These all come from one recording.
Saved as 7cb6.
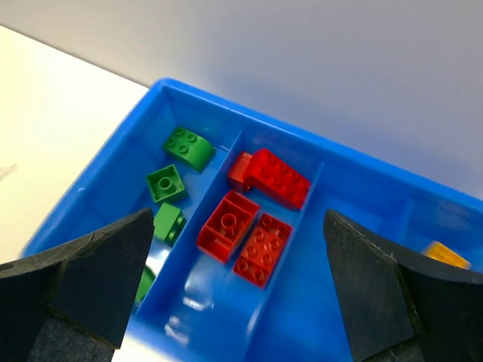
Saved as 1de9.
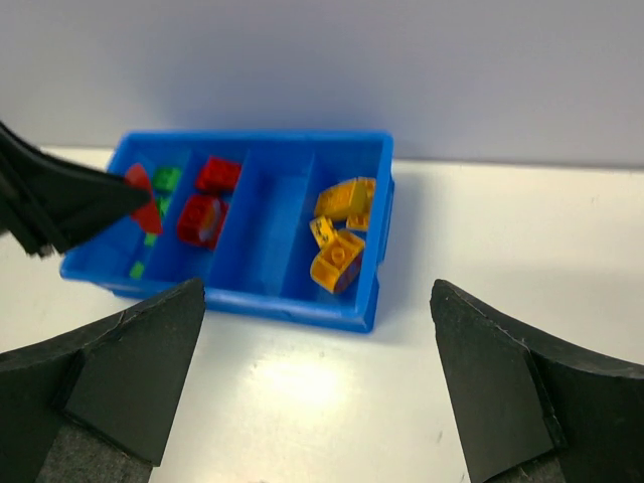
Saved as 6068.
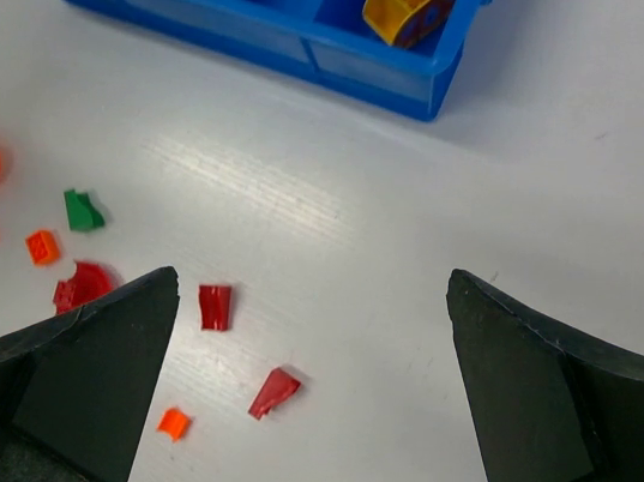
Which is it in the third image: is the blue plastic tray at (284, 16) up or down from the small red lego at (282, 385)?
up

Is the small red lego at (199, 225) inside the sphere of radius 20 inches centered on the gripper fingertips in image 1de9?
yes

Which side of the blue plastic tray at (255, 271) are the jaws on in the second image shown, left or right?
right

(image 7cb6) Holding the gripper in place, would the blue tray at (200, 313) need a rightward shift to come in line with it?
yes

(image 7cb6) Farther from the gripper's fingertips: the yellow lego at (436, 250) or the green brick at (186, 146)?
the yellow lego

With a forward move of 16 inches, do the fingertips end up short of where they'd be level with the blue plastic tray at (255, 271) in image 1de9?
no

